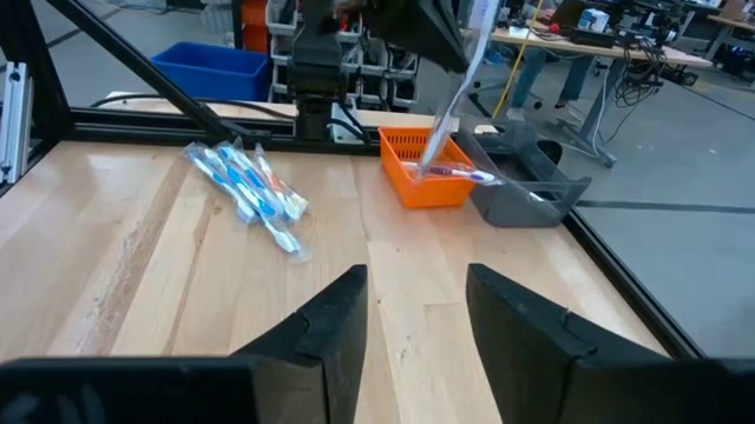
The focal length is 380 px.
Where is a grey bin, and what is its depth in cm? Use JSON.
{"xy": [531, 201], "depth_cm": 51.0}
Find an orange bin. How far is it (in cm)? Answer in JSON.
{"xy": [441, 190], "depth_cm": 51.7}
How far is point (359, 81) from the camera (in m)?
2.21
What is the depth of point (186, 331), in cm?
33.5
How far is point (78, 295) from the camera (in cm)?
34.7
